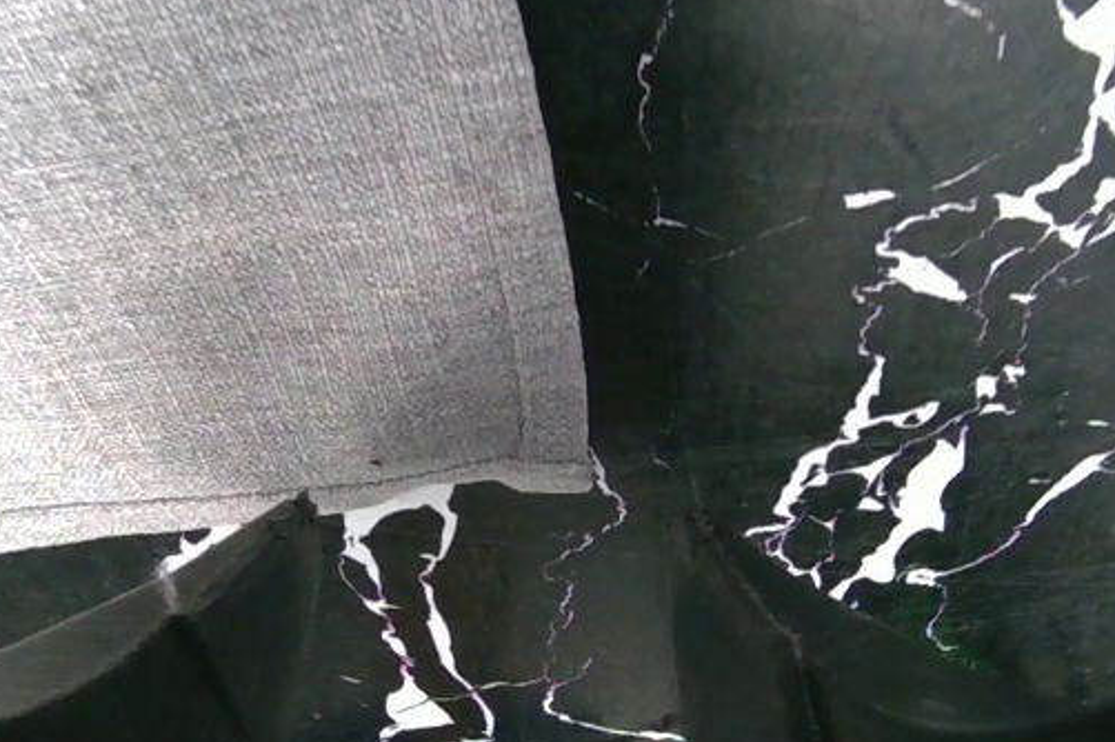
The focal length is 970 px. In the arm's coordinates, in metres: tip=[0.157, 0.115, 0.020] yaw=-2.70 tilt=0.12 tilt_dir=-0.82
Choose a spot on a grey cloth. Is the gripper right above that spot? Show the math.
Grey cloth: at (81, 256)
Where the gripper would land: (490, 468)
Offset right in the picture ≈ -0.053 m
Offset up in the picture ≈ 0.042 m
Picture right, in the arm's axes = (cos(yaw), sin(yaw)) = (cos(-2.70), sin(-2.70)) = (-0.904, -0.427)
Picture up, in the arm's axes = (-sin(yaw), cos(yaw)) = (0.427, -0.904)
Move = offset right × picture right + offset up × picture up = -0.053 × (-0.904, -0.427) + 0.042 × (0.427, -0.904) = (0.066, -0.015) m
Target = tip + move = (0.157, 0.115) + (0.066, -0.015) = (0.223, 0.100) m
Distance to move = √(0.066² + (-0.015)²) = 0.068 m
Lined up (within 0.02 m)? 0.068 ≥ 0.02, so no
